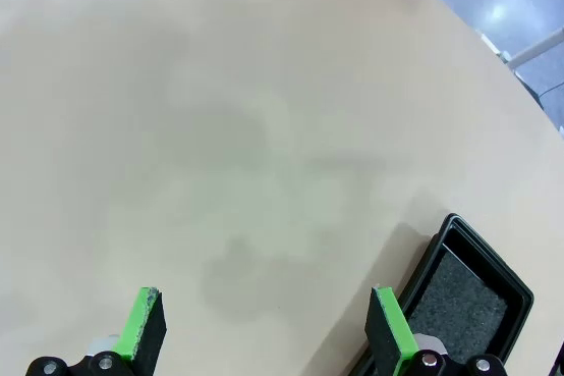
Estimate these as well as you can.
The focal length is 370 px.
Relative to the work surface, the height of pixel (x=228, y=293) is zero inches.
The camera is ten inches above the work surface.
